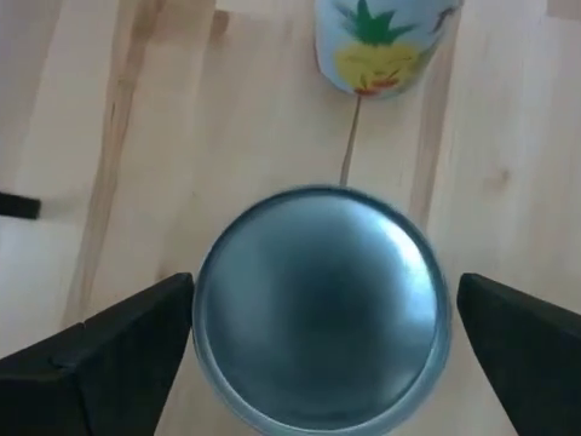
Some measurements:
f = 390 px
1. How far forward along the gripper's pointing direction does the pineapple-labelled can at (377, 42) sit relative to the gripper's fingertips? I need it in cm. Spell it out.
Seven centimetres.
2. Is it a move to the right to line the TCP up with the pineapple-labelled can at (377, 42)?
Yes.
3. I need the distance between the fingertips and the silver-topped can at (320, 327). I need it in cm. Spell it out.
One centimetre.
